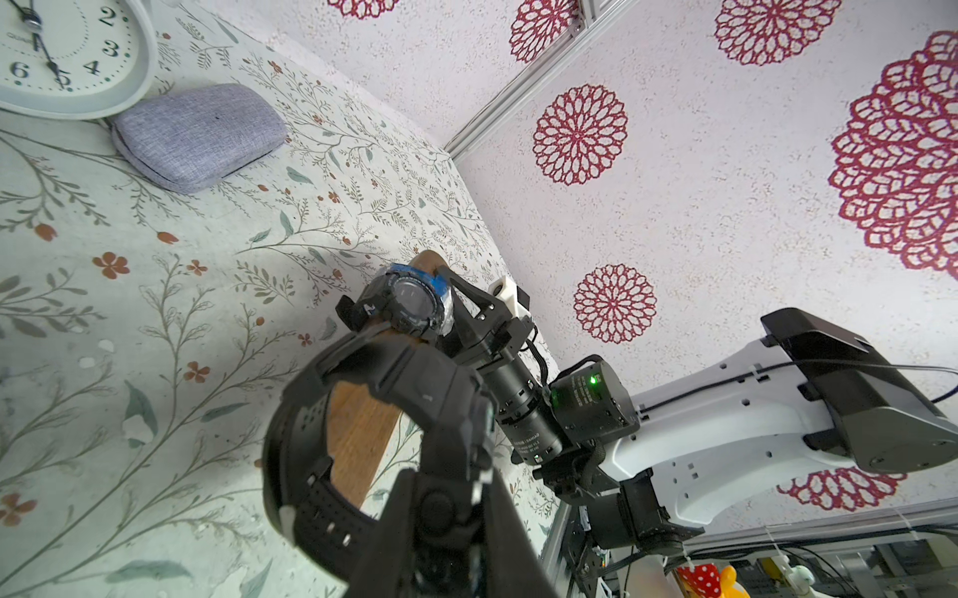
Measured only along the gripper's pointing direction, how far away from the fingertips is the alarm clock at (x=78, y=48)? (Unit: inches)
roughly 6.4 in

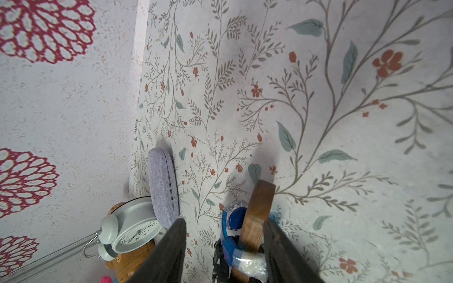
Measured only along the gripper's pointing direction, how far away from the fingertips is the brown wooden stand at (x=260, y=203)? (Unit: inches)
roughly 1.5 in

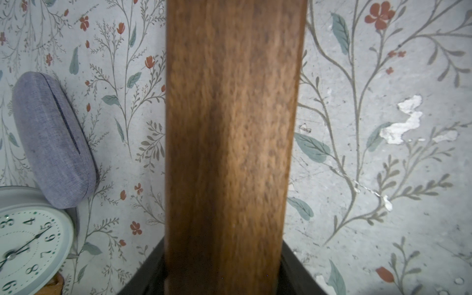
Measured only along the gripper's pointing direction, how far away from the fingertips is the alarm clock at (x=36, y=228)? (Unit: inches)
roughly 2.3 in

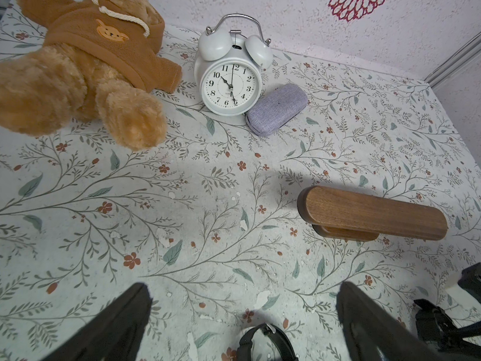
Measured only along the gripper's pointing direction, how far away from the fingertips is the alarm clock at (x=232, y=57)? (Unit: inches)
roughly 10.2 in

